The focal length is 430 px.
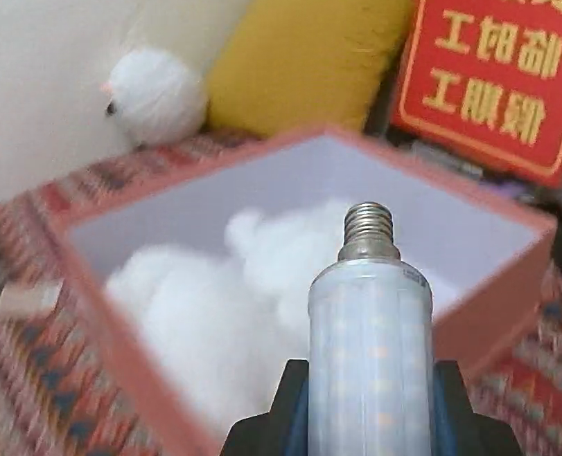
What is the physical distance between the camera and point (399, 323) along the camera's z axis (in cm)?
10.1

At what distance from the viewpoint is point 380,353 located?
0.316 ft

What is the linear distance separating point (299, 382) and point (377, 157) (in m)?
0.350

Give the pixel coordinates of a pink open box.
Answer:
[490,324]

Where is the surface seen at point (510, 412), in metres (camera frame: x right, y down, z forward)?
(0.181, 0.155, 0.299)

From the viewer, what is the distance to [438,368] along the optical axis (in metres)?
0.100

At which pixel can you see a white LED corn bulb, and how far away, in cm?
(371, 394), 9.1 cm

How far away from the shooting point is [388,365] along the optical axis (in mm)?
94

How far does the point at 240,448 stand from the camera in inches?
3.19

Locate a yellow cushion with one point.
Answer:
[310, 48]

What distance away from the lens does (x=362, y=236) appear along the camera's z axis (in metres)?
0.124

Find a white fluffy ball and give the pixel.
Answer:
(157, 96)

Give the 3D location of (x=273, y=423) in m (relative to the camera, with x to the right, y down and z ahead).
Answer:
(-0.003, 0.042, 0.088)

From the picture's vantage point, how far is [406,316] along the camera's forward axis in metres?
0.102

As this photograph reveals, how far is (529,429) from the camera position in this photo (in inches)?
11.08
